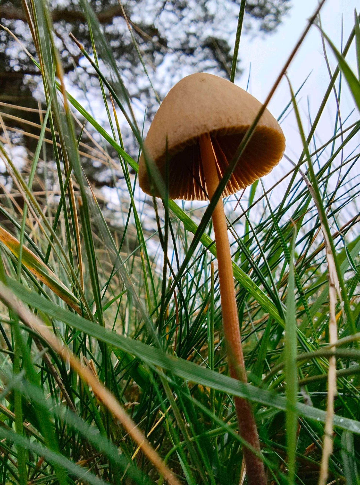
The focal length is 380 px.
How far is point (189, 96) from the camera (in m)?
0.060
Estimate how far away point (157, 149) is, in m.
0.060
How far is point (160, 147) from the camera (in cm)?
6.0
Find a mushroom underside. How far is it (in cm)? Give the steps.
Pixel: (224, 153)
Edges: (168, 180), (283, 145)
Size in the image = √((283 - 168)² + (180 - 145)²) = 120 px
Actual size ≈ 2.8 cm
Depth = focal length · actual size / size in the image = 380 · 2.8 / 120 = 8.9 cm
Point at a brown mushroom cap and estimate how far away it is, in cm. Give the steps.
Pixel: (223, 128)
Edges: (141, 153), (277, 124)
Size in the image = √((277 - 141)² + (153 - 124)²) = 139 px
Actual size ≈ 2.3 cm
Depth = focal length · actual size / size in the image = 380 · 2.3 / 139 = 6.3 cm
